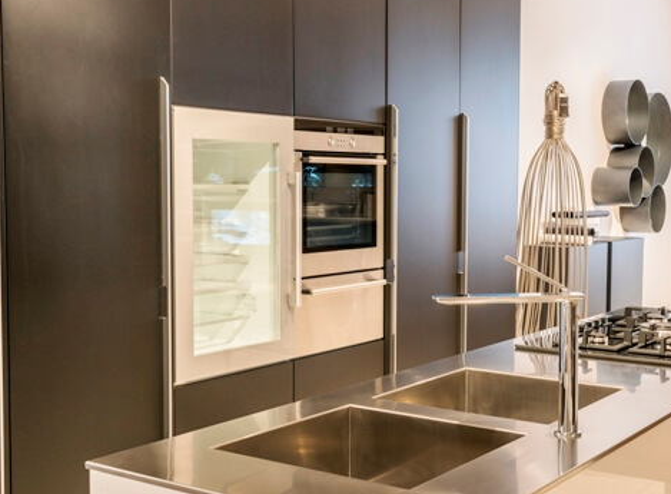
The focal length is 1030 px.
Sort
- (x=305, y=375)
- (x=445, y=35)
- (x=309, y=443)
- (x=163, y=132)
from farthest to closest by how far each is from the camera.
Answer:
(x=445, y=35) > (x=305, y=375) > (x=163, y=132) > (x=309, y=443)

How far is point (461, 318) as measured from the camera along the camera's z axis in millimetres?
4754

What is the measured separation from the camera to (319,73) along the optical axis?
3.83m

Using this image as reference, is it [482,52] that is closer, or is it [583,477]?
[583,477]

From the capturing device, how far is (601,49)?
7214mm

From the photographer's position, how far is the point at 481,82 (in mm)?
4875

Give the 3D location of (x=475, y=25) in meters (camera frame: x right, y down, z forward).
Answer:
(0.65, -1.02, 4.84)

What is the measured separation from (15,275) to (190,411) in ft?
2.68

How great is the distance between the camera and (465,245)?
4721 millimetres

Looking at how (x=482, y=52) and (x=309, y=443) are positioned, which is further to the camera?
(x=482, y=52)

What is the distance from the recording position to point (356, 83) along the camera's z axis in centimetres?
404

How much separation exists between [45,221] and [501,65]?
9.42ft

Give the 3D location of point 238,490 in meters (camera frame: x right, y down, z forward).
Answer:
(-0.15, 0.36, 1.52)

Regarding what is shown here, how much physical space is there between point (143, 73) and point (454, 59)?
6.37 ft

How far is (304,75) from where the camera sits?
3.75 m

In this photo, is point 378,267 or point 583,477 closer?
point 583,477

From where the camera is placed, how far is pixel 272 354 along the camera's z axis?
11.9 ft

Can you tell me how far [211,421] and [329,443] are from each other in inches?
55.2

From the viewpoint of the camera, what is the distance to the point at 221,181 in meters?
3.43

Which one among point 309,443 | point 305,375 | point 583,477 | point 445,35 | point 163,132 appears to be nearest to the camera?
point 583,477

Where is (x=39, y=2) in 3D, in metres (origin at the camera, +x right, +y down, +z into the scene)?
(-0.81, -0.67, 2.79)

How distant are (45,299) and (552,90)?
2.05m

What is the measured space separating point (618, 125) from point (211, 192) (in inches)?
177
